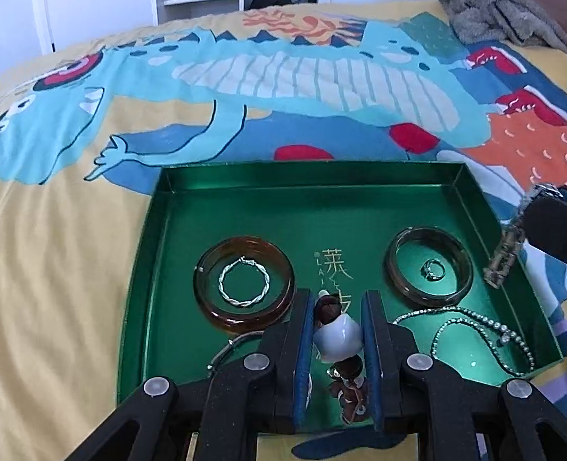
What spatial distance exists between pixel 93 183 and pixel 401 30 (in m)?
0.762

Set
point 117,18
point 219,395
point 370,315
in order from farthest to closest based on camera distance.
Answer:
point 117,18
point 370,315
point 219,395

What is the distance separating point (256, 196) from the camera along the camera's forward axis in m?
0.304

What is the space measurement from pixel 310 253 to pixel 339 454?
0.157m

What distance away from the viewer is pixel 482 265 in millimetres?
254

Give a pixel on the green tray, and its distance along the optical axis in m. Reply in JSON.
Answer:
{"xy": [154, 222], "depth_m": 0.260}

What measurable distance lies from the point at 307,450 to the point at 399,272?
14.8cm

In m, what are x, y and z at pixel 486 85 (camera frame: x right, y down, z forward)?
(0.348, -0.254, 0.451)

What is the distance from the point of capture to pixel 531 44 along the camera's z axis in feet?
1.524

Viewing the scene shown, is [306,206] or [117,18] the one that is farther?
[117,18]

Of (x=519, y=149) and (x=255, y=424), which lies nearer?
(x=255, y=424)

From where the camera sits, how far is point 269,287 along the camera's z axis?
0.794 feet

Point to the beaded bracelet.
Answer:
(338, 337)

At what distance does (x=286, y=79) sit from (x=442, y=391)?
1.541ft

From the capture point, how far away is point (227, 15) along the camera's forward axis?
2.521 ft

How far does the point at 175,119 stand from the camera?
1.288 feet

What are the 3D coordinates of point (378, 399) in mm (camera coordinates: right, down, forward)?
(21, 41, 69)

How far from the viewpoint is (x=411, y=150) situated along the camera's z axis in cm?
34.4

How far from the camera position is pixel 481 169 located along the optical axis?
11.66 inches
